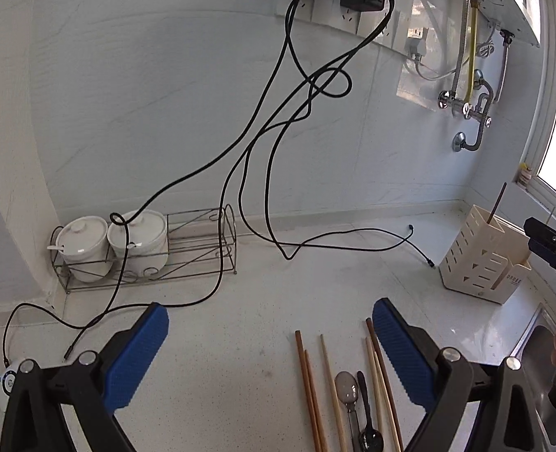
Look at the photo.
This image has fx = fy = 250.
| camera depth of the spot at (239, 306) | 36.2 cm |
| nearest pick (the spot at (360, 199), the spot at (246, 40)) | The spot at (246, 40) |
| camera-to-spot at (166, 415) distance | 21.1 cm |
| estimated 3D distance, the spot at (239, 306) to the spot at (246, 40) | 39.6 cm |
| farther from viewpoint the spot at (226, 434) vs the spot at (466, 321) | The spot at (466, 321) |
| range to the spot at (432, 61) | 38.6 cm |
